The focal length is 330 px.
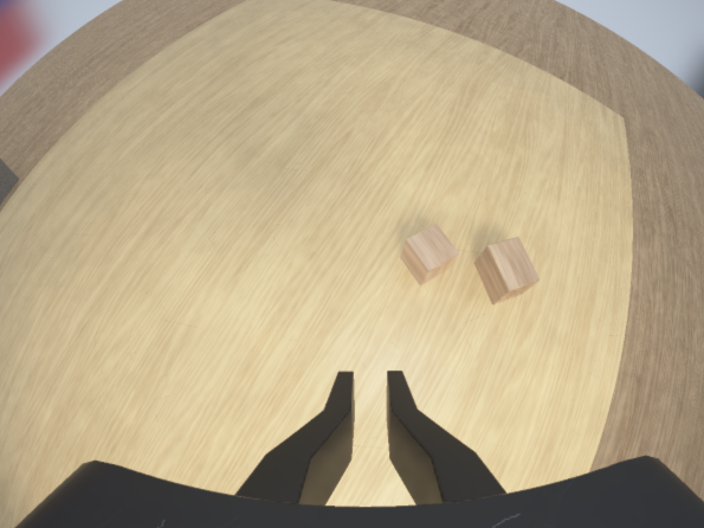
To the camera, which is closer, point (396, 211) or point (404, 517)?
point (404, 517)

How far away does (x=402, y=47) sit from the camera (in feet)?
1.767

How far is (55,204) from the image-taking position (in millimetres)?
375

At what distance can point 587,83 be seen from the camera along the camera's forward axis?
1665mm

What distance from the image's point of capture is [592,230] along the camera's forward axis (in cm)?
37.3

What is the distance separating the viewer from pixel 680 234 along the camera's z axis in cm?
115.2

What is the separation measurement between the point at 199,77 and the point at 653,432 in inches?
67.95

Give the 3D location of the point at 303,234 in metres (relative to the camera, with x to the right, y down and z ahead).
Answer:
(-0.052, -0.031, 0.356)

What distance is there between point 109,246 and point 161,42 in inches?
92.66

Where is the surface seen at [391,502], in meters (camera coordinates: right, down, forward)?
(0.034, 0.213, 0.243)

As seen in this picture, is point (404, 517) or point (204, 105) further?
point (204, 105)

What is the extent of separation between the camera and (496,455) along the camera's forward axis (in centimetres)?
26.1

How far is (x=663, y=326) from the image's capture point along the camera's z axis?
0.945m

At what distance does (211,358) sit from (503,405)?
28.8cm

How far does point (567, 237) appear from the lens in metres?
0.366

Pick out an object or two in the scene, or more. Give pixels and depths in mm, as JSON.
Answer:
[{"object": "block", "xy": [505, 270], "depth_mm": 296}, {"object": "cube", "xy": [428, 253], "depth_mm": 307}]

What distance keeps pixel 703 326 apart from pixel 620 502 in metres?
1.903

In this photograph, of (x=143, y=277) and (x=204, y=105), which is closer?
(x=143, y=277)
